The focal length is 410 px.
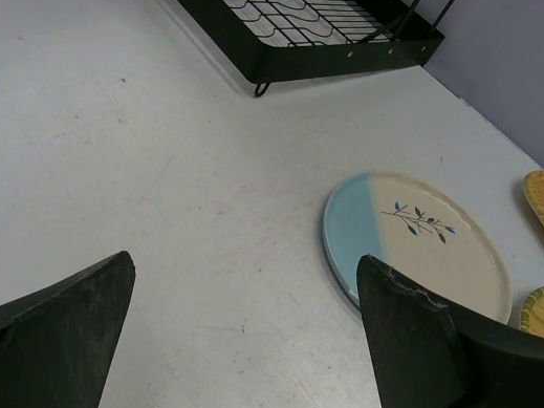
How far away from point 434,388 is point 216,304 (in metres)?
0.25

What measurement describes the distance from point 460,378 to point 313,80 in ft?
1.77

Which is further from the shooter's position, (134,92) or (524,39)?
(524,39)

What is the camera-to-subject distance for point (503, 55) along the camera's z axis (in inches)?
25.52

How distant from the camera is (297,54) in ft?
1.58

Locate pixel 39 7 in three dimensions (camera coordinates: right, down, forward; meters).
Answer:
(-0.277, -0.233, 0.485)

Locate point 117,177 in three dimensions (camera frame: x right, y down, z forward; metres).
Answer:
(-0.139, -0.024, 0.368)

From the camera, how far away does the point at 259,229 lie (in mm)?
382

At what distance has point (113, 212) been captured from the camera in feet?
1.13

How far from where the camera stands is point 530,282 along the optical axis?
0.46m

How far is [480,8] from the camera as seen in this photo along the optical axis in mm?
652

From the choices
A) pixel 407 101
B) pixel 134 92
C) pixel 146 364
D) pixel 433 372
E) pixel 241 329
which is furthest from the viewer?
pixel 407 101

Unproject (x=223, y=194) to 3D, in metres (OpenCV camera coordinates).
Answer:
(-0.046, -0.009, 0.395)

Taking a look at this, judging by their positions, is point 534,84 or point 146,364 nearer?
point 146,364

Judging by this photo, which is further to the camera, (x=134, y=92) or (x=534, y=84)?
(x=534, y=84)

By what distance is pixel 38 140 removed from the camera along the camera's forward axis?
366 millimetres

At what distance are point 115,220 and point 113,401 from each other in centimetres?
14.3

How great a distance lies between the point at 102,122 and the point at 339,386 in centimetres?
32.5

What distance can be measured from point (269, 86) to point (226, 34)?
3.23 inches

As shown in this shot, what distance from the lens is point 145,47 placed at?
501 mm

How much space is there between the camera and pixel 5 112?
37.3cm

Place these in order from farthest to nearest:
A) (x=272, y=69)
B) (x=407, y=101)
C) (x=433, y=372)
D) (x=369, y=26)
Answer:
(x=369, y=26)
(x=407, y=101)
(x=272, y=69)
(x=433, y=372)

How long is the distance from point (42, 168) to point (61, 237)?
7.4cm
